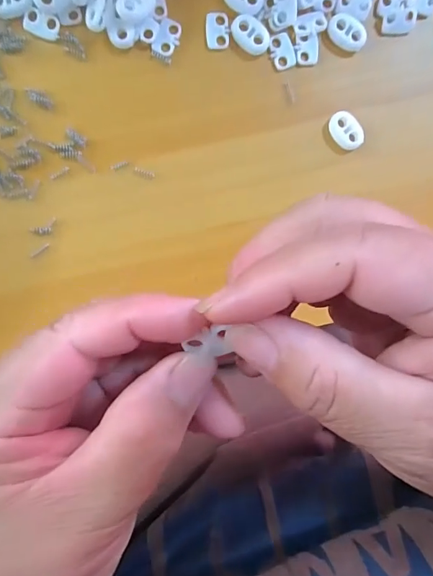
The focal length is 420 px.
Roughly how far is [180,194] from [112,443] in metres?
0.157

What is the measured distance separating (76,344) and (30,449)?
33 mm

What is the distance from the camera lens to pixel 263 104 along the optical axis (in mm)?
237

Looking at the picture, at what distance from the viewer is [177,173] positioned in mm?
239

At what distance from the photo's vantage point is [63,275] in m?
0.242

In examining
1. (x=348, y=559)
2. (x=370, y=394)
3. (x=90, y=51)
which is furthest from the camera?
(x=90, y=51)

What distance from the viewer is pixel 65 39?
22.5 centimetres

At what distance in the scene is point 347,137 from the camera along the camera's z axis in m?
0.239

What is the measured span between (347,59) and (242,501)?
0.241m

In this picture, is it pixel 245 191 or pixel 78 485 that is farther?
pixel 245 191

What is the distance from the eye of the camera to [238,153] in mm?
240

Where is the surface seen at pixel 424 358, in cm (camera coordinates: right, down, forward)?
(5.4, 1.8, 11.0)

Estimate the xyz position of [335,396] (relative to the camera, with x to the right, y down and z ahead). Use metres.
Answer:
(0.031, 0.028, 0.109)

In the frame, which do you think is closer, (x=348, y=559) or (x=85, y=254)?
(x=348, y=559)

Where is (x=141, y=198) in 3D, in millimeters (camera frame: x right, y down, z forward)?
(-42, -50, 238)

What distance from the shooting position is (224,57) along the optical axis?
234 millimetres

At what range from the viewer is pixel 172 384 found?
124mm

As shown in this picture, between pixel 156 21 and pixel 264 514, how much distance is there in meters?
0.253

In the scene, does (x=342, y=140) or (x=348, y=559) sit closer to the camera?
(x=348, y=559)

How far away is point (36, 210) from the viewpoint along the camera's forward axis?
0.774 feet

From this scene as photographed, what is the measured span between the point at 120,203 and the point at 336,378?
16.9 centimetres

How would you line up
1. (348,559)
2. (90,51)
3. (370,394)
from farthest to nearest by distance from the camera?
(90,51) → (348,559) → (370,394)

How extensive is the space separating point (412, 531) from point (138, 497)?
0.368ft
